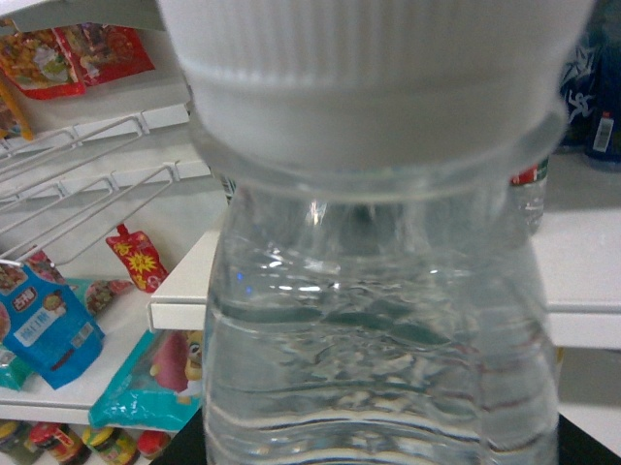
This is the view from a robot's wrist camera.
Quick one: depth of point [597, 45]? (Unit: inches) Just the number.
16.6
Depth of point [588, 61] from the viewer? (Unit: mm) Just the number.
434
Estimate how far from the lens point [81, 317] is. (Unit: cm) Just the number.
72.3
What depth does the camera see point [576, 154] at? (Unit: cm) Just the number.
49.1
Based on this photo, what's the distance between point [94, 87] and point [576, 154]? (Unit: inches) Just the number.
29.7
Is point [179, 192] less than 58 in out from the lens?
Yes.
